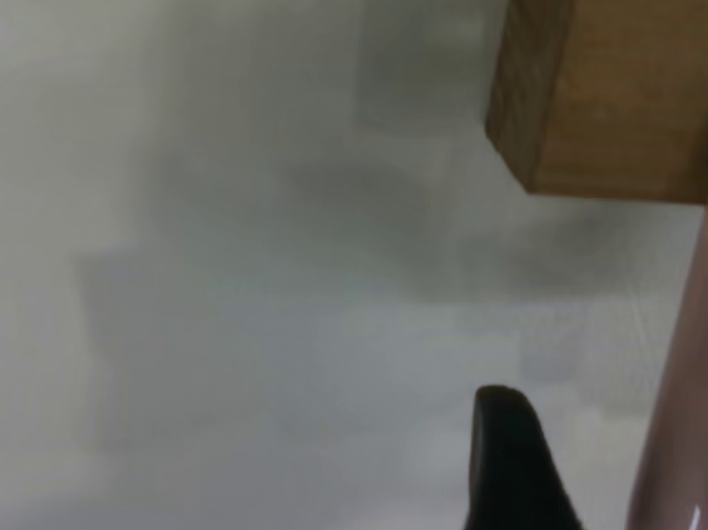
Is the spot at pixel [85, 419] nearer than 0.1 m to the camera or not?
Answer: No.
Estimate the distance that separates the spot at pixel [563, 353] and the spot at pixel [85, 419]. Use m.
Answer: 0.097
Distance between the spot at pixel [491, 265] and the spot at pixel [150, 310] please
Use m.
Answer: 0.065
is the spot at pixel [491, 265] nearer to camera compared to the spot at pixel [688, 140]
Answer: No.
How much distance separates the camera from the spot at pixel [150, 310]? Use m.
Answer: 0.145
For my depth test, please say which of the spot at pixel [563, 353] and the spot at pixel [539, 13] is the farther object.
Answer: spot at pixel [563, 353]
What depth would a depth sensor at the camera report for the spot at pixel [614, 370]? Use m.
Answer: 0.158
I need the actual distance from the spot at pixel [688, 140] to the spot at pixel [539, 13], not the on-screen one. Use m.
Answer: 0.028
